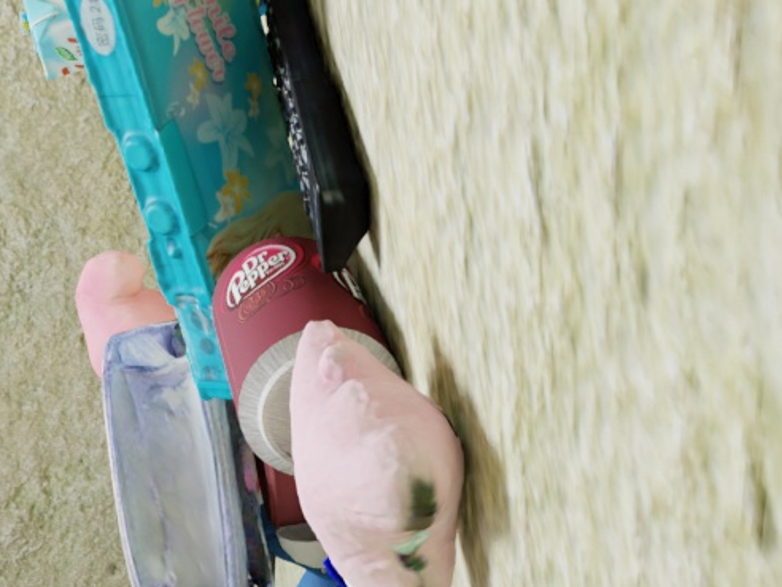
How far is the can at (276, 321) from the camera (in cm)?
58.7
